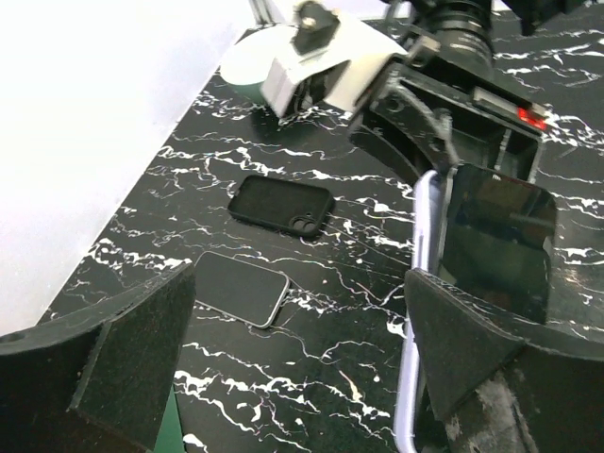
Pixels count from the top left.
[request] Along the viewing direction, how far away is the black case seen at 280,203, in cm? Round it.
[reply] Around 53 cm.
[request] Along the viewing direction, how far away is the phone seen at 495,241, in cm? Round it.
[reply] Around 18 cm.
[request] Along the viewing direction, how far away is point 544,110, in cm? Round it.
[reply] Around 21 cm.
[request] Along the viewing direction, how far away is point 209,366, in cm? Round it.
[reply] Around 43 cm.
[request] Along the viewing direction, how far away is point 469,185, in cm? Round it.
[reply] Around 19 cm.
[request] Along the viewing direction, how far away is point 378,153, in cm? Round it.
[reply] Around 23 cm.
